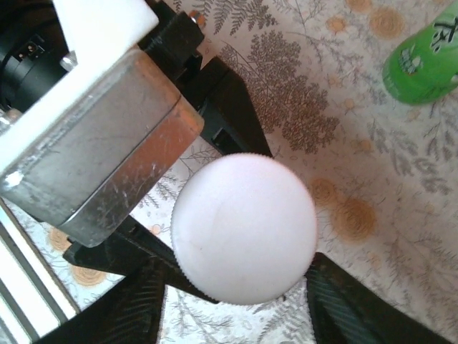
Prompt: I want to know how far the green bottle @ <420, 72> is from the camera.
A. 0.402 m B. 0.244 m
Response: B

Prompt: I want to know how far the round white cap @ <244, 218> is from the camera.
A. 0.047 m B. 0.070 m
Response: B

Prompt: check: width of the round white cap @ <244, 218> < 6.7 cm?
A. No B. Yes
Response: B

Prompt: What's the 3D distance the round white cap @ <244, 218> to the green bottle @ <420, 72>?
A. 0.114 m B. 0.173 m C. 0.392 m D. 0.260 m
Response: D

